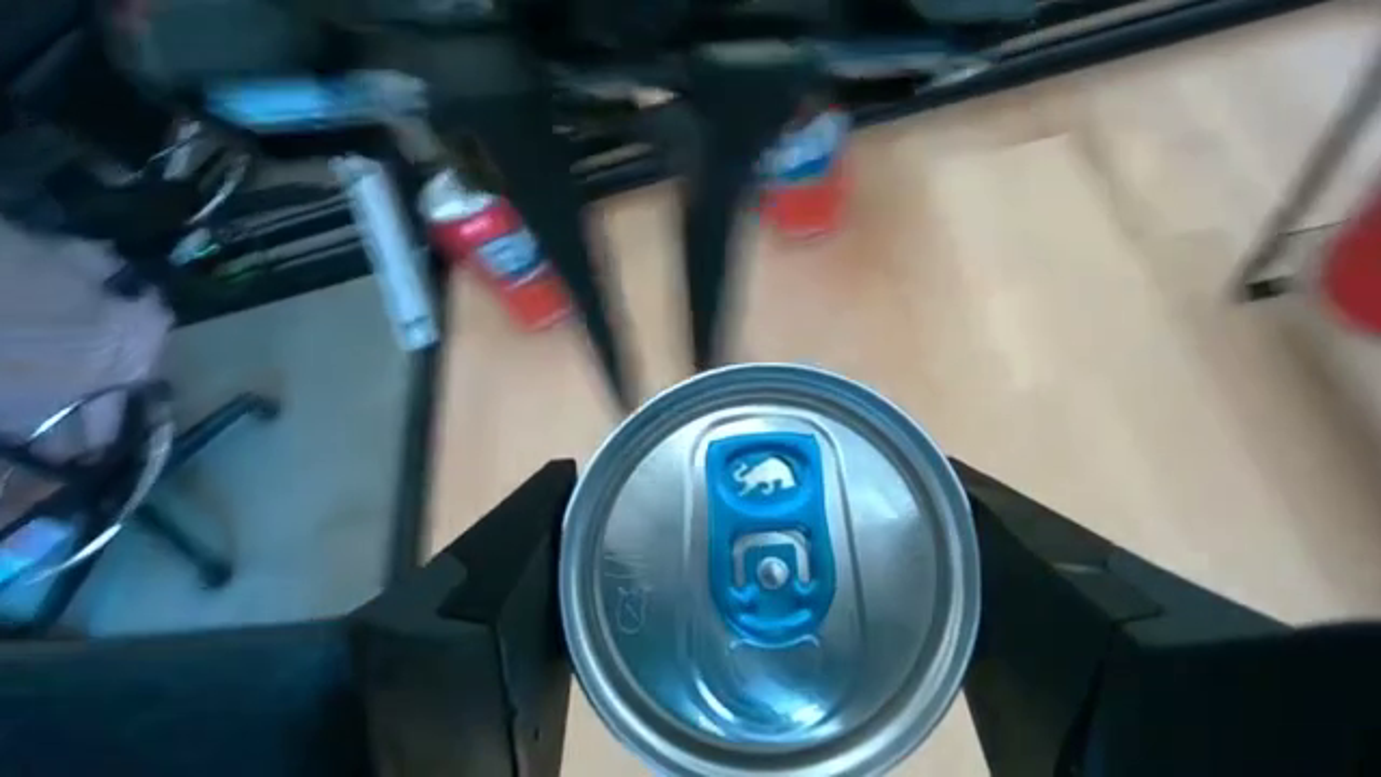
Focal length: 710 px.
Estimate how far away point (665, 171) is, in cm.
56.0
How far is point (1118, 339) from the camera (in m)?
0.40
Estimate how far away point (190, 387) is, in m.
1.88
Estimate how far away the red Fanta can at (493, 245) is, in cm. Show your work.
Actual span ~ 12.8 cm
Opposite edges: (429, 181), (565, 317)
Span in the image = sqrt((565 - 429)**2 + (317 - 181)**2) = 192 px
Depth = focal length * actual span / span in the image = 710 * 12.8 / 192 = 47.3 cm
